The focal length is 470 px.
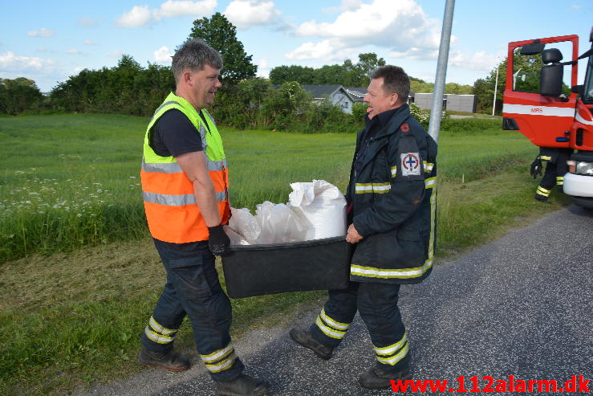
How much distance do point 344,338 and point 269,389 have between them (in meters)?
0.86

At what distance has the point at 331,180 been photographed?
798 cm

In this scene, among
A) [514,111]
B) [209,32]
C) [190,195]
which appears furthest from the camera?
[209,32]

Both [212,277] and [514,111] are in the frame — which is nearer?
[212,277]

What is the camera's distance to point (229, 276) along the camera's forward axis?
258 cm

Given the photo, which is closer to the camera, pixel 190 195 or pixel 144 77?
pixel 190 195

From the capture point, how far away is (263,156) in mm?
17359

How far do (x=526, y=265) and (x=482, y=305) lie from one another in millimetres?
1365

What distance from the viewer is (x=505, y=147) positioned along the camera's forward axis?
20.5m

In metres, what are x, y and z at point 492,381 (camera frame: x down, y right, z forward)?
(1.16, 1.23, 2.94)

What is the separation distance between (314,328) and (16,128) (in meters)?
28.4

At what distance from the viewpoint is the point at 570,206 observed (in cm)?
792

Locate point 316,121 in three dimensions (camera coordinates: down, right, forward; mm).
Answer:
(-5725, 1506, 35062)

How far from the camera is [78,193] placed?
19.7 feet

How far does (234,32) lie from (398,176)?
46793 millimetres

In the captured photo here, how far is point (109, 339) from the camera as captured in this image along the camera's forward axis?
3.25m

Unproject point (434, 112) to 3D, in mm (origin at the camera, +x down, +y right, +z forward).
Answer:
(-1167, 1876, 6348)

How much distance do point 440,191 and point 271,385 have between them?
536cm

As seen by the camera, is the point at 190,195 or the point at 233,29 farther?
the point at 233,29

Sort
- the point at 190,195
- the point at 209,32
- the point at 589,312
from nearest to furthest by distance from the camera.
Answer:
1. the point at 190,195
2. the point at 589,312
3. the point at 209,32

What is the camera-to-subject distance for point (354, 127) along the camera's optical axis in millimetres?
34438

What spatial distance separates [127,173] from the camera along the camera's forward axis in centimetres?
997

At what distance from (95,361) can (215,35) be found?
4595 cm
